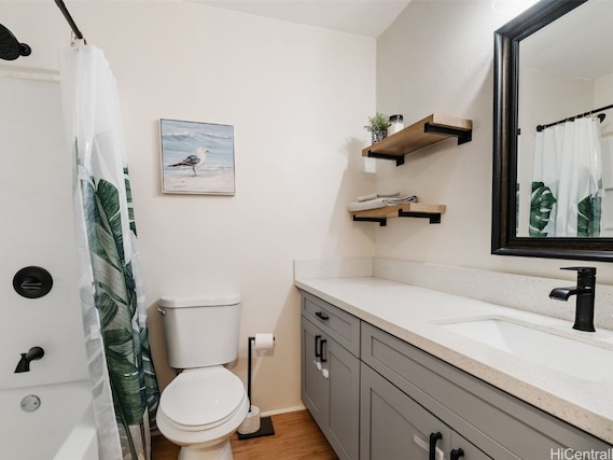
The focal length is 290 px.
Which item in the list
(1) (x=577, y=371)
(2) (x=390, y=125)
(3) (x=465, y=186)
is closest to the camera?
(1) (x=577, y=371)

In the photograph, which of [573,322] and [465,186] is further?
[465,186]

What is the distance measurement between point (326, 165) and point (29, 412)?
2087 mm

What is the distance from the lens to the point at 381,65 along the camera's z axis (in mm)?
2048

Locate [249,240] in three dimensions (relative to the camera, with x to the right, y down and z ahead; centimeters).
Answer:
(-36, 7, 184)

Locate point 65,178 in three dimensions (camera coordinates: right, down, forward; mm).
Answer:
(-1264, -270, 1483)

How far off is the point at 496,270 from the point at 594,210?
0.41 metres

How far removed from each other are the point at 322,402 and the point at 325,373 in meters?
0.20

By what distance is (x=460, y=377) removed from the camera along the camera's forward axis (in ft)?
2.44

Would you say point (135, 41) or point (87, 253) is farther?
point (135, 41)

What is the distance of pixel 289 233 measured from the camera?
1.92 meters

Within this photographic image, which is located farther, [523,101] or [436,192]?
[436,192]

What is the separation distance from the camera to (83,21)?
1.55 metres

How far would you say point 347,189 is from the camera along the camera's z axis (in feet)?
6.77

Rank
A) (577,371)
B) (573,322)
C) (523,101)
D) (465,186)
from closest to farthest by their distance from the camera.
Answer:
(577,371) → (573,322) → (523,101) → (465,186)

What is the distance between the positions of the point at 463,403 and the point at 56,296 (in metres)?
1.85

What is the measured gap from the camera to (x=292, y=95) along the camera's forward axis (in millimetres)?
1923

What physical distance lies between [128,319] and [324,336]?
94 cm

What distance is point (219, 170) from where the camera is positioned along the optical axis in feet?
5.77

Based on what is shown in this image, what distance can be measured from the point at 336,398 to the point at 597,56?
5.38 feet

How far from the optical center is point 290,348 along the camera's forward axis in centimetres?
194

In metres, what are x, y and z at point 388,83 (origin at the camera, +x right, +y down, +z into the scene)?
(0.54, -0.97, 1.98)

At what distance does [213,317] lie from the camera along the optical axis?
5.32 feet
